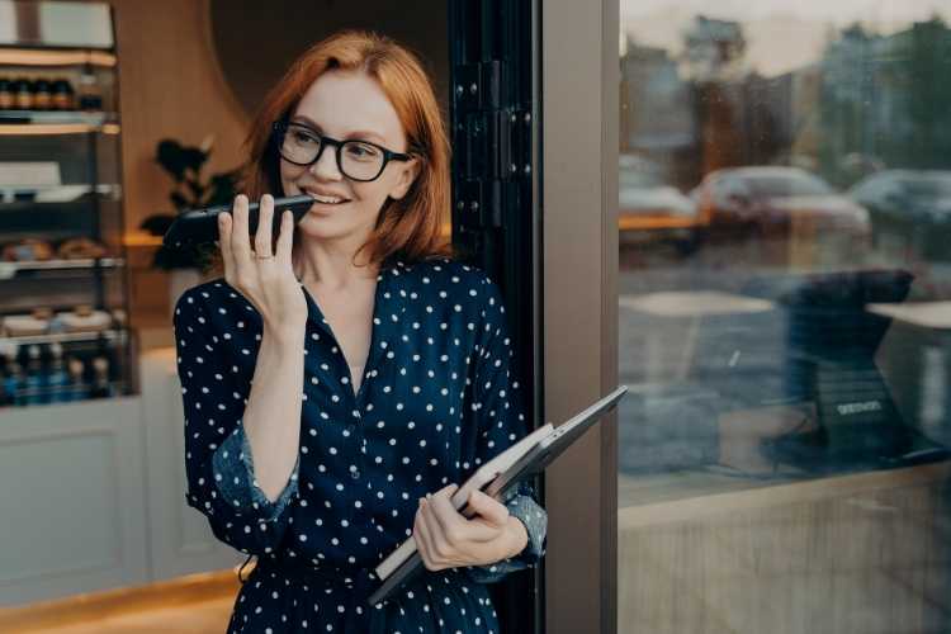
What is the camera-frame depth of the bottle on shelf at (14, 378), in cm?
309.4
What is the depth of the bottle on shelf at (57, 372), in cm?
315.2
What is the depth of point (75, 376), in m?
3.168
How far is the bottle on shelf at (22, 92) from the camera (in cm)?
310.0
